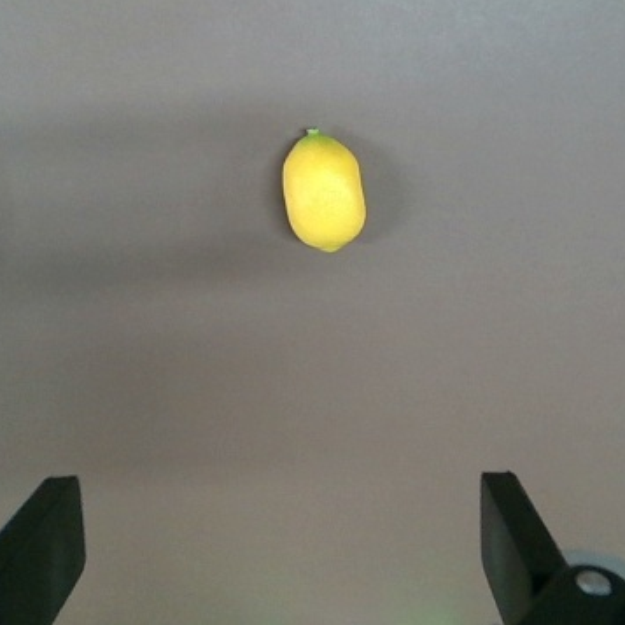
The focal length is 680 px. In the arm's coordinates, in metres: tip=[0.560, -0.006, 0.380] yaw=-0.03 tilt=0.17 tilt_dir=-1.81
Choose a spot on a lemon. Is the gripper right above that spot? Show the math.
Lemon: at (326, 207)
Spot straight below the gripper: (324, 191)
Offset right in the picture ~ 0.001 m
Offset up in the picture ~ -0.012 m
Picture right, in the arm's axes = (cos(yaw), sin(yaw)) = (cos(-0.03), sin(-0.03)) = (1.000, -0.030)
Picture up, in the arm's axes = (-sin(yaw), cos(yaw)) = (0.030, 1.000)
Move = offset right * picture right + offset up * picture up = 0.001 * (1.000, -0.030) + (-0.012) * (0.030, 1.000) = (0.001, -0.012) m
New position = tip + move = (0.560, -0.006) + (0.001, -0.012) = (0.561, -0.018) m
Distance to move = sqrt(0.001**2 + (-0.012)**2) = 0.012 m
Lined up (within 0.02 m)? 0.012 < 0.02, so yes
